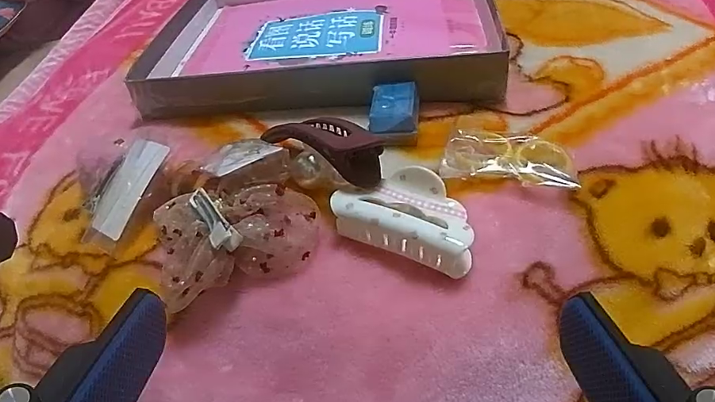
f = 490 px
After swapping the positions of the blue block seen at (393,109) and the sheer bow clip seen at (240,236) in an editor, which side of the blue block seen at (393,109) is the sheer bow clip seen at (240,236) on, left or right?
right

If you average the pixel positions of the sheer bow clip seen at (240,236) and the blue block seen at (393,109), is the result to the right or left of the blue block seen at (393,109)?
left

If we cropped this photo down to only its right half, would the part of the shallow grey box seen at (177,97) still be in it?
no

